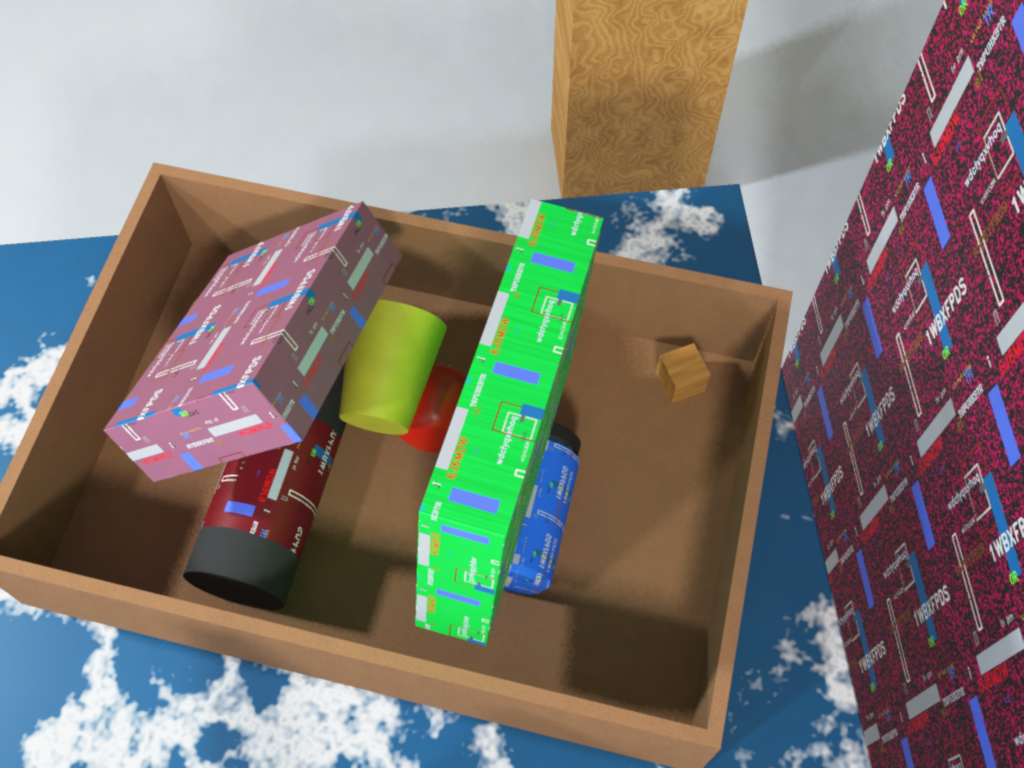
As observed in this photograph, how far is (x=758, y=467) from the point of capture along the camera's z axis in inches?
36.95

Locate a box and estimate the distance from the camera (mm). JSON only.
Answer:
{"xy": [258, 347], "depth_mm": 848}

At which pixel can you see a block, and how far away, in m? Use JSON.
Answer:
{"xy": [682, 373], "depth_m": 1.069}

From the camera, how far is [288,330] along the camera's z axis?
852 millimetres

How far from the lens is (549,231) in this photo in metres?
0.87

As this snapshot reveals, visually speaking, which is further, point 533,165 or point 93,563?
point 533,165

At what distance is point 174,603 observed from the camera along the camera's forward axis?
89.0 cm

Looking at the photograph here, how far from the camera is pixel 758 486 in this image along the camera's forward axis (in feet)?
3.06

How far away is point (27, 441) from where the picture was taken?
95.2cm

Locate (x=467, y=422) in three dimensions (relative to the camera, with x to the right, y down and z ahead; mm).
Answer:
(-30, 26, 776)

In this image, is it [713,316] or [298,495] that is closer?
[298,495]

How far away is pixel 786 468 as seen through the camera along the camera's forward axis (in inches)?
42.02

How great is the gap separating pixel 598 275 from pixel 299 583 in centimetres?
38.3

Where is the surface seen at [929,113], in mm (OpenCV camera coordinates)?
(386, -250, 1067)

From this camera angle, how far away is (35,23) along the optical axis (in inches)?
86.70

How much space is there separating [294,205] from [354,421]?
225 millimetres

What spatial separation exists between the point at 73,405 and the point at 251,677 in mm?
282

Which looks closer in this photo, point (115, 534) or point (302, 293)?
point (302, 293)

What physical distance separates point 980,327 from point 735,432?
23.3 cm
